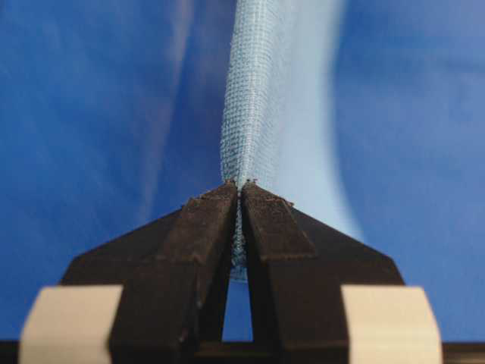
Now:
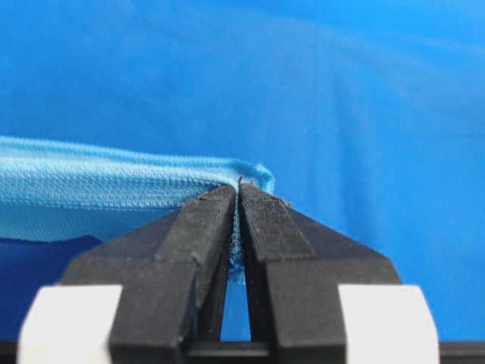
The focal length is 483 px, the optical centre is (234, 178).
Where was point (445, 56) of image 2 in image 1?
out of view
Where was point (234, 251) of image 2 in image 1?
moved
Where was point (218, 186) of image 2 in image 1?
moved
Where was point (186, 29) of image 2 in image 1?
out of view
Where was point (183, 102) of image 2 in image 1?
out of view
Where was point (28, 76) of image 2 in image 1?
out of view
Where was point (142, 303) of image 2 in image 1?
on the gripper
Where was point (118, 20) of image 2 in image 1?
out of view
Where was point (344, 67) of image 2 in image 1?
out of view
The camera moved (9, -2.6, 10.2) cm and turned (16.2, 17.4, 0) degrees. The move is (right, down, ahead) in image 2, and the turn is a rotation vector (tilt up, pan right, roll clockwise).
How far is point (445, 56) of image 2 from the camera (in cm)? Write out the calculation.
Same point in image 1: out of view, so can't triangulate
Estimated depth ≈ 34.8 cm
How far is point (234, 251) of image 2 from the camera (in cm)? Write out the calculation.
Same point in image 1: it moved, so can't triangulate
Estimated depth ≈ 14.9 cm
